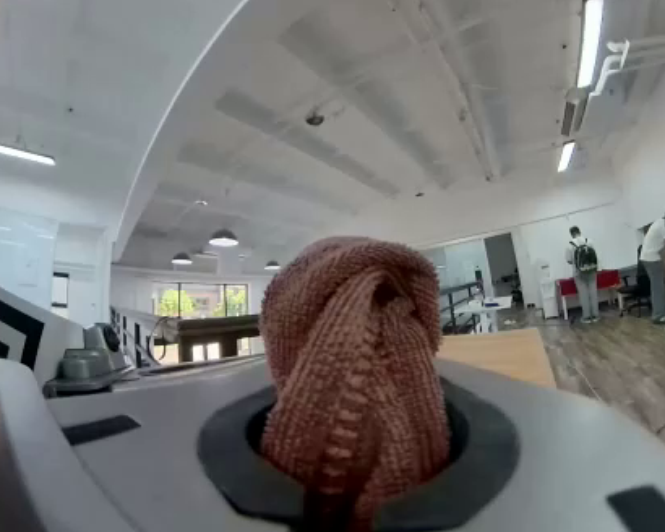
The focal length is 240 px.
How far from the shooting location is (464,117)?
299.1 centimetres

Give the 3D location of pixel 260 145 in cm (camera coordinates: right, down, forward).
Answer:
(-130.1, -205.2, 388.7)

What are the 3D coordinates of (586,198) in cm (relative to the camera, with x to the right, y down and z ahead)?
(542.5, -126.1, 349.3)

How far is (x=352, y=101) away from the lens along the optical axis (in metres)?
2.876

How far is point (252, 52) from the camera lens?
3.093 ft

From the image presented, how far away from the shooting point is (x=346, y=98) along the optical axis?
281.7 cm

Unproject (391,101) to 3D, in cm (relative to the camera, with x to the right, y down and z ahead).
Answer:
(79.4, -230.2, 288.6)

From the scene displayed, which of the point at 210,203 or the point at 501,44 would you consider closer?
the point at 501,44

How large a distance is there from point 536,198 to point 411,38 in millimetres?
4727

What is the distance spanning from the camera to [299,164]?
4589 millimetres

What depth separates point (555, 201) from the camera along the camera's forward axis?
401.9 cm

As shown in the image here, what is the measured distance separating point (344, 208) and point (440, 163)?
2.957 m

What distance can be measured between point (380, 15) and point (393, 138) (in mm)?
2252

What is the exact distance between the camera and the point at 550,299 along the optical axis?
396.6 cm

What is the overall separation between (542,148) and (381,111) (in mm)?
3648

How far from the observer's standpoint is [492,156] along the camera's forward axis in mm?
3995

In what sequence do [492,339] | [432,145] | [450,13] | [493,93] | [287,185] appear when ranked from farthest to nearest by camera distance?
[287,185] > [432,145] > [493,93] > [450,13] > [492,339]

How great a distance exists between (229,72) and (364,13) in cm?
172.0

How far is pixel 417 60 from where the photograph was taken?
7.031 ft

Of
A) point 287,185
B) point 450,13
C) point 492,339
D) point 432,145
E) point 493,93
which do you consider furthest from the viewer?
point 287,185

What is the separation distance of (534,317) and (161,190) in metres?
8.610

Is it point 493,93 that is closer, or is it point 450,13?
point 450,13
